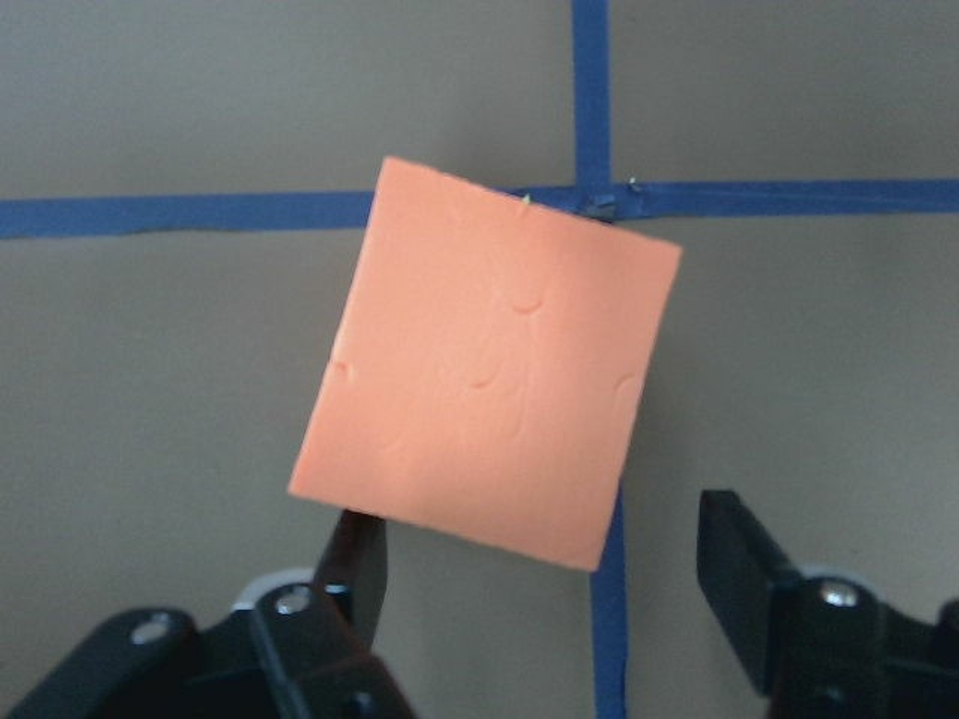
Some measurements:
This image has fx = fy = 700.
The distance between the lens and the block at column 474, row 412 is 5.1in.
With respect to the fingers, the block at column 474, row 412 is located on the left.
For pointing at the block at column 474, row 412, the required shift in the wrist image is up.
